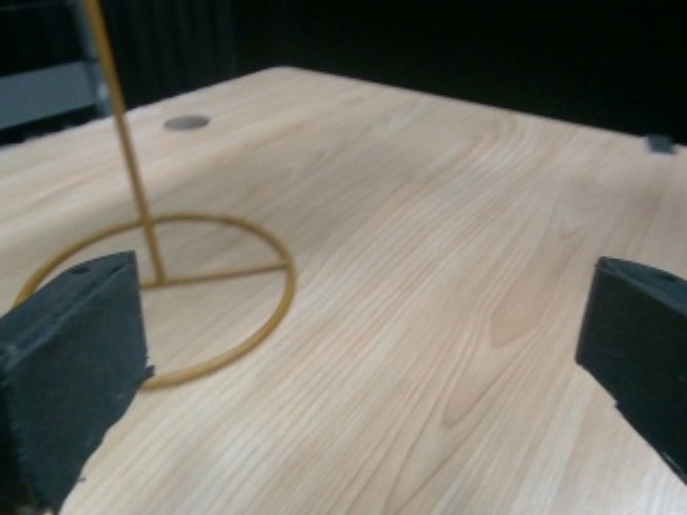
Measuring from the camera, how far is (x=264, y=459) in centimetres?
18.8

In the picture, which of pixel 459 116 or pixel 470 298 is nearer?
pixel 470 298

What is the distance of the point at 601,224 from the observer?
1.139 feet

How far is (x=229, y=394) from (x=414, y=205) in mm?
212

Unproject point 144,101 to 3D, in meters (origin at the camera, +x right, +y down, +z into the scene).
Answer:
(-0.990, -0.780, 2.293)

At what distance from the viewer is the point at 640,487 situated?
18.5 cm

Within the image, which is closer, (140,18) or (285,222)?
(285,222)

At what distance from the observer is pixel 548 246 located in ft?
1.057

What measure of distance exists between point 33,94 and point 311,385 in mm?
1774

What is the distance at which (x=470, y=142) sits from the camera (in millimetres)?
473

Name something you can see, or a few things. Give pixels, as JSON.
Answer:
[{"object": "thin golden wire stand", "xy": [172, 259]}]

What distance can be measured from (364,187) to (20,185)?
28.7cm

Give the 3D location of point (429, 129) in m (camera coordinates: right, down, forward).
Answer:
(0.090, -0.135, 0.502)

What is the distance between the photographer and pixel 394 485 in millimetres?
182

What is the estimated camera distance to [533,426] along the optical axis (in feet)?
0.674

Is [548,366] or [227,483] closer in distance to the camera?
[227,483]

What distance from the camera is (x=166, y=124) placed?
1.648 feet

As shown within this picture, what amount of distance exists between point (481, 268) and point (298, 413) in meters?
0.154
